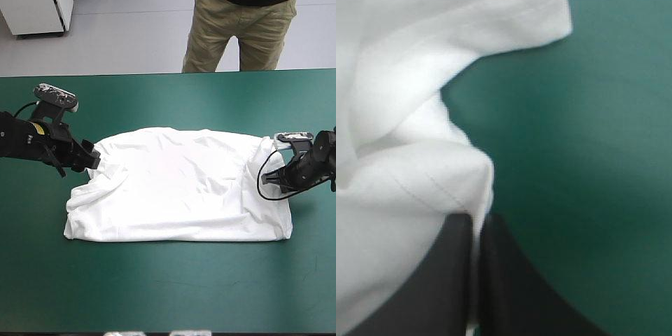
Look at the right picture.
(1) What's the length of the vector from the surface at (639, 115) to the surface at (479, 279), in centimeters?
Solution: Around 6.7 centimeters, point to point.
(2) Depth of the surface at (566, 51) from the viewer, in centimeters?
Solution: Roughly 12.6 centimeters from the viewpoint.
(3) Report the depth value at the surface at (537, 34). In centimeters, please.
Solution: Estimated at 12.5 centimeters.
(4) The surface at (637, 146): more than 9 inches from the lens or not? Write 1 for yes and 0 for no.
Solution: 0
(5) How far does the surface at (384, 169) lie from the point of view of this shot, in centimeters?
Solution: The surface at (384, 169) sits about 12.4 centimeters away.
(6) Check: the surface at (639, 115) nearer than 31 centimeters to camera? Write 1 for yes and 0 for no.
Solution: 1
